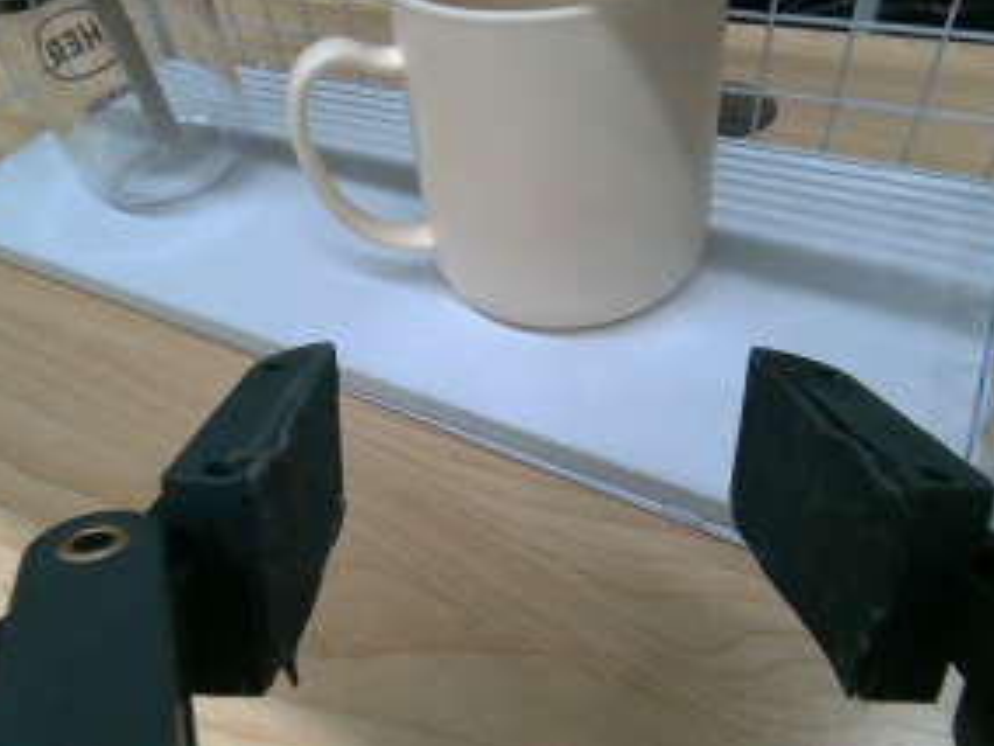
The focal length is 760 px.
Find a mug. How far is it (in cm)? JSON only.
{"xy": [554, 57], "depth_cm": 16.1}
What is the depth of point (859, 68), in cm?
33.0
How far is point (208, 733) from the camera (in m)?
0.17
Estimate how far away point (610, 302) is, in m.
0.21
